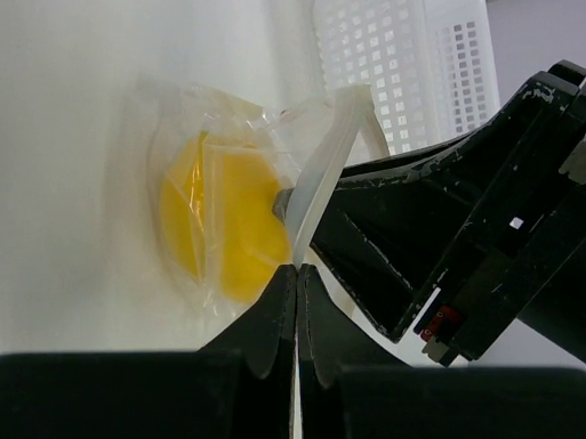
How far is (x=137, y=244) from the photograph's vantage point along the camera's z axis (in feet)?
0.73

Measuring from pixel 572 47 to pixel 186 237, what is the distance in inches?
30.43

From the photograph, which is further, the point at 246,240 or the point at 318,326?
the point at 246,240

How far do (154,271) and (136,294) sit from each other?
1.6 centimetres

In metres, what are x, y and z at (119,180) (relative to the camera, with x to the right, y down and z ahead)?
(-0.084, -0.019, 0.217)

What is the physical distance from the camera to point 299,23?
36.8 centimetres

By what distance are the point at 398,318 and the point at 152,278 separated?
0.416 feet

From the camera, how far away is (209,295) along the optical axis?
0.816ft

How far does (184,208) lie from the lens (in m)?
0.22

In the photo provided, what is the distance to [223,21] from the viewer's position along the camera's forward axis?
29.0cm

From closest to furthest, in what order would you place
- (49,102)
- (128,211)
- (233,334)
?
(233,334)
(49,102)
(128,211)

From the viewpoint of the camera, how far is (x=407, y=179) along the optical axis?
152 mm

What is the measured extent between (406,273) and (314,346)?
0.09 m

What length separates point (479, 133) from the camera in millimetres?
129

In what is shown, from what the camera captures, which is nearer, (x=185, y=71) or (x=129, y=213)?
(x=129, y=213)

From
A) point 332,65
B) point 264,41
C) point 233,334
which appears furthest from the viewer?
point 332,65

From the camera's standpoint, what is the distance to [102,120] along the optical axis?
212 millimetres

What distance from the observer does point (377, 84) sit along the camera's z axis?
0.34 meters

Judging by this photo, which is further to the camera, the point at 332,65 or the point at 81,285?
the point at 332,65

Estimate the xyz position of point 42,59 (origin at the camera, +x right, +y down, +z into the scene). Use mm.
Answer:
(-108, -69, 190)

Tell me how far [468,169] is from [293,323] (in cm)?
7.7

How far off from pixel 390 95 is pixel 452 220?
0.693 ft

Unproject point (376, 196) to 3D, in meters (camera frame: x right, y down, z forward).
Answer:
(0.030, -0.008, 0.161)
